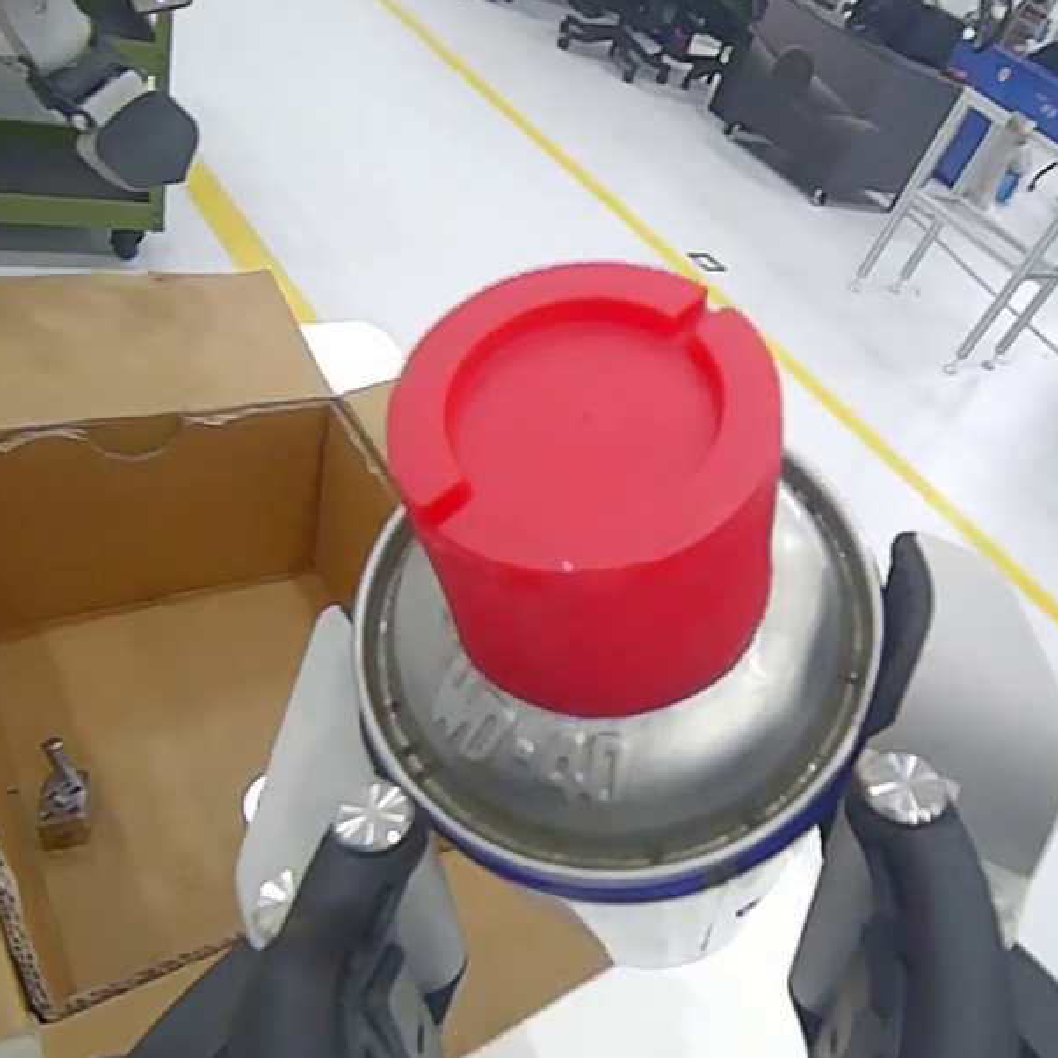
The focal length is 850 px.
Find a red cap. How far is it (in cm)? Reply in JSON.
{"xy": [584, 438], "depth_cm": 7.7}
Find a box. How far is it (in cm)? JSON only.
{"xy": [108, 515], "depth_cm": 48.6}
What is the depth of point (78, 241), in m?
1.731
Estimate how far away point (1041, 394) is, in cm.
325.3
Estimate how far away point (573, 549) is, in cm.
7.1
